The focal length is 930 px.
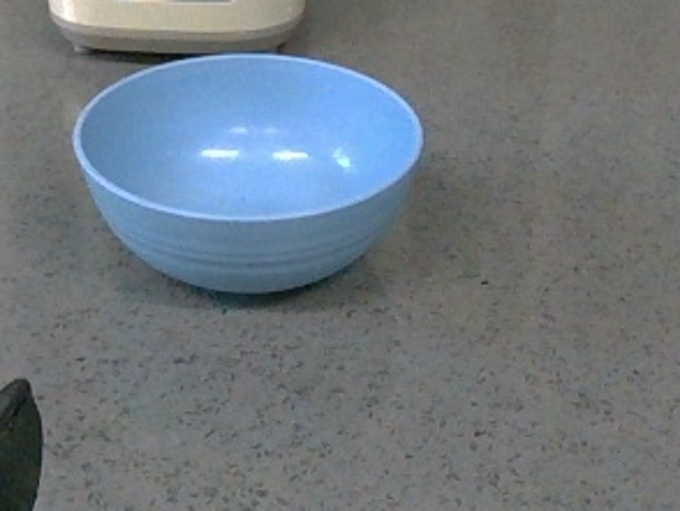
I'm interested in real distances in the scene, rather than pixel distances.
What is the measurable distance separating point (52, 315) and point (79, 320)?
0.01 metres

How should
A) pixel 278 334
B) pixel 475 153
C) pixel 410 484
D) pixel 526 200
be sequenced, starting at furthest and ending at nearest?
pixel 475 153 → pixel 526 200 → pixel 278 334 → pixel 410 484

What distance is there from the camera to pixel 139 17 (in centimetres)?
50.9

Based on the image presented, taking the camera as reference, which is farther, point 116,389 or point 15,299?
point 15,299

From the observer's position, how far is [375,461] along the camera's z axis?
29.3cm

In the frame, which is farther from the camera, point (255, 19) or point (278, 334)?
point (255, 19)

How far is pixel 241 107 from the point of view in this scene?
0.42 meters

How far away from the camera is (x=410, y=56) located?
1.839ft

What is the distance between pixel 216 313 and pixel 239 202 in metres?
0.08

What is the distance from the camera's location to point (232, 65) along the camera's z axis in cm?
41.1

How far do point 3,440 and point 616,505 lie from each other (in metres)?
0.23

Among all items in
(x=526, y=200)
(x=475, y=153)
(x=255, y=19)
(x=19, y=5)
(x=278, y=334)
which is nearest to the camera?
(x=278, y=334)

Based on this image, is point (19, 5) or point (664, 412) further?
point (19, 5)

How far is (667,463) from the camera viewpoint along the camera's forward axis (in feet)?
0.97

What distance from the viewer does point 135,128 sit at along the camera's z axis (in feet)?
1.27

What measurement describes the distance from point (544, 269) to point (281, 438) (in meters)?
0.14

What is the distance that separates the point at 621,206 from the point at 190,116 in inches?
7.86

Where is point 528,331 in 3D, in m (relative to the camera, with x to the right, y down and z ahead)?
(0.071, 0.028, 0.348)

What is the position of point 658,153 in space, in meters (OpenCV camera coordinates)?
(0.161, -0.052, 0.468)

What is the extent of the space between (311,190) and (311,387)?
0.12m

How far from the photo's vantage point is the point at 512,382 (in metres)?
0.33

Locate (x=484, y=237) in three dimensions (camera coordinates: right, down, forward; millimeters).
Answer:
(62, -8, 400)

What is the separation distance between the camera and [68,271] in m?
0.37
